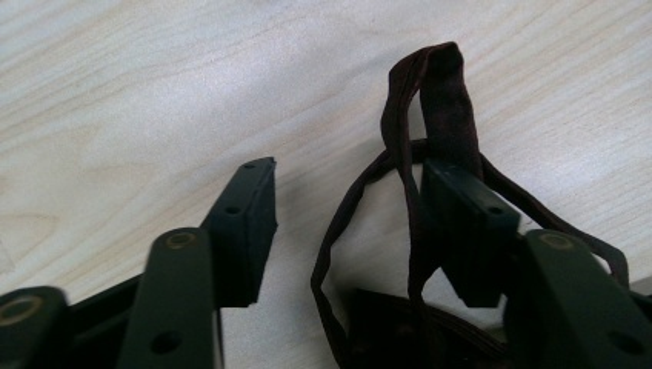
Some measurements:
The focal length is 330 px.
[request] Which is more close to camera, the point at (282, 154) or the point at (171, 240)?
[reply] The point at (171, 240) is the nearer one.
[request] Quick one: depth of the point at (600, 166)?
[reply] Its depth is about 0.112 meters.
[request] between the point at (523, 77) and the point at (171, 245) which is further from camera
[reply] That would be the point at (523, 77).
[request] Distance, the point at (93, 131) to the point at (171, 245)?
[reply] Looks like 0.074 meters.
[request] Give the depth of the point at (93, 131) relative to the camera.
[reply] Close to 0.114 meters.
[request] Work out how far the point at (626, 34) is from the camera's viewpoint.
[reply] Approximately 0.108 meters.
